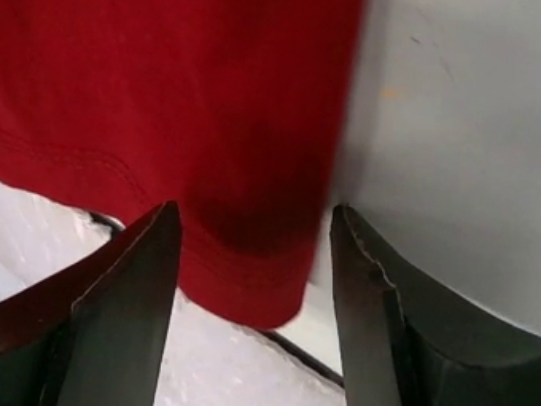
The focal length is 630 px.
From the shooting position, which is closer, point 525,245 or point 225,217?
point 525,245

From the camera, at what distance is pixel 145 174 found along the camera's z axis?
0.541 ft

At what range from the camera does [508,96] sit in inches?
4.16

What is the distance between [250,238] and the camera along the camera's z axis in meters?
0.156

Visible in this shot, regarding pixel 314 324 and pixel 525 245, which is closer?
pixel 525 245

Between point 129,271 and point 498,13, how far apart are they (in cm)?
7.3

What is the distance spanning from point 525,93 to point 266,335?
126 millimetres

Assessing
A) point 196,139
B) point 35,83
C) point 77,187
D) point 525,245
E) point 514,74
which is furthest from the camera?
point 77,187

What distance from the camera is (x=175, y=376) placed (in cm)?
27.1

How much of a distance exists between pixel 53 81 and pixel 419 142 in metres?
0.099

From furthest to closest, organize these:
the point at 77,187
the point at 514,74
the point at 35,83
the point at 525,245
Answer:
the point at 77,187
the point at 35,83
the point at 525,245
the point at 514,74

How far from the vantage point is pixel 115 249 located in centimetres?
11.3

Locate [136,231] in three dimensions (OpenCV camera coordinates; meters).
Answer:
(-0.027, 0.006, 0.125)

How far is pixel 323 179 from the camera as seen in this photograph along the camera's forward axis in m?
0.140

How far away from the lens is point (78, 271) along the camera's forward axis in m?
0.102

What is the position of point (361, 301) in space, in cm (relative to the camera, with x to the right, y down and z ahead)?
(1.4, 1.5, 9.9)

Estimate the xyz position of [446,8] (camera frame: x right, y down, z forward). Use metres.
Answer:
(0.030, -0.033, 0.102)

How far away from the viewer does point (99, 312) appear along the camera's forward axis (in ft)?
0.284

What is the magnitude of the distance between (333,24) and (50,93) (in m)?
0.089

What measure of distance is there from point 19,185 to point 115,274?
0.378 feet

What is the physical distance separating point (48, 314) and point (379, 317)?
0.044 meters

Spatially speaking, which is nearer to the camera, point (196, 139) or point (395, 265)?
point (395, 265)

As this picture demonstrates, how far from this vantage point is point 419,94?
116 millimetres
